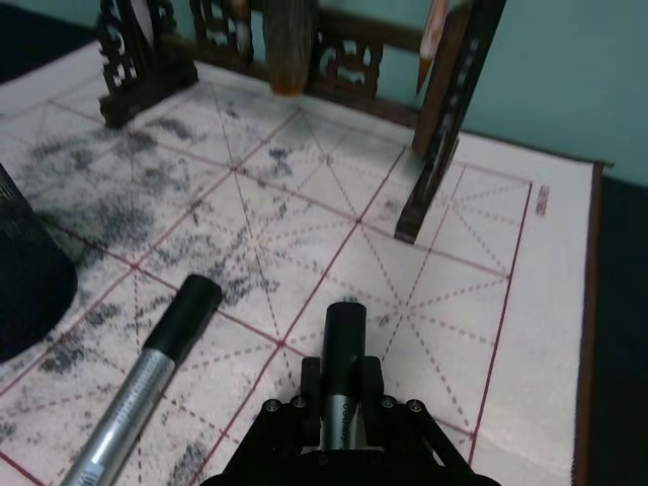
Comparing the surface at 562,195 with the black cap at 344,329, the object at greater depth is the surface at 562,195.
In terms of distance to the camera, between the surface at 415,438 and the surface at 165,199 the larger belongs to the surface at 165,199.
From where the picture was taken, the surface at 426,208 is about 24.7 centimetres away.
The depth of the surface at 119,276 is 22.5 centimetres.
From the lens, the surface at 614,52 is about 27.1 centimetres away.
